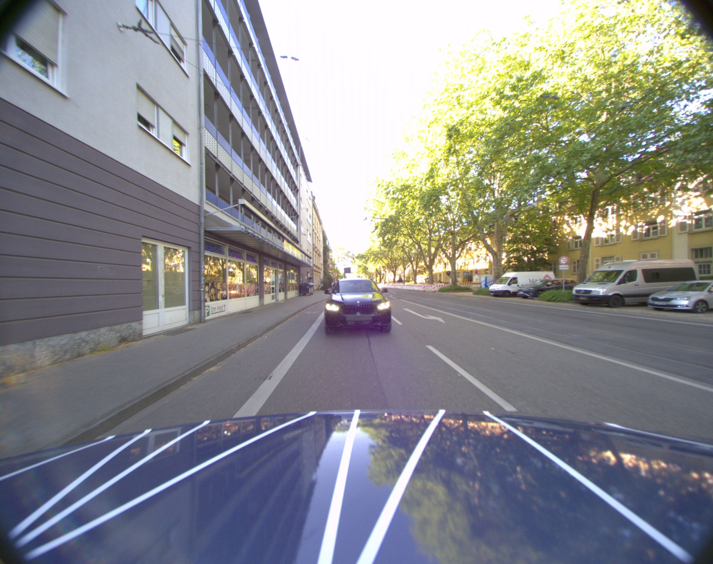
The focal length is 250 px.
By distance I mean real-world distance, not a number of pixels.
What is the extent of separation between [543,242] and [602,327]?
2820 centimetres

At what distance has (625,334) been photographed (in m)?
7.09

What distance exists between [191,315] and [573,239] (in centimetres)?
3964

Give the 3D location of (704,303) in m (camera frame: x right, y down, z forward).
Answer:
(15.50, 0.81, 11.22)

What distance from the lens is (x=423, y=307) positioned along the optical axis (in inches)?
616

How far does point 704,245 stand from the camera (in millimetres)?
19476

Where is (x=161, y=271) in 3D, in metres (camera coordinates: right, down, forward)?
(-5.33, -0.36, 6.80)

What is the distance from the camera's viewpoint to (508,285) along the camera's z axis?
23.0 meters

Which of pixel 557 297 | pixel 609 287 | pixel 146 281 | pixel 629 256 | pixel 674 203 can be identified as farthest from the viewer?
pixel 629 256

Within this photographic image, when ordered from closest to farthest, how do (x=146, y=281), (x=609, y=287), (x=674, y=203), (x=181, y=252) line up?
(x=146, y=281) → (x=181, y=252) → (x=609, y=287) → (x=674, y=203)

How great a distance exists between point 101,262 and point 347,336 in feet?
19.2

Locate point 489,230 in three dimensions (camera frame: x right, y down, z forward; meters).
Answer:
(21.71, -9.01, 41.30)

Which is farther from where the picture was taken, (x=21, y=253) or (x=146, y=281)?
(x=146, y=281)

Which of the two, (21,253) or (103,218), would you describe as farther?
(103,218)

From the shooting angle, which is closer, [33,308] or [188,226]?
[33,308]

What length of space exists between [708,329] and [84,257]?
16307 mm

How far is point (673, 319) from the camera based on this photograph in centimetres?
1073

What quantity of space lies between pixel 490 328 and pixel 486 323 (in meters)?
1.04

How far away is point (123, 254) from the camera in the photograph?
18.0ft

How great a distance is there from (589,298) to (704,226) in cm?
1592

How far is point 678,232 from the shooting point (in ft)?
68.8

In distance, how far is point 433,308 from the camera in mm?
14513

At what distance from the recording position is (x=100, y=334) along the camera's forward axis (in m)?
4.93
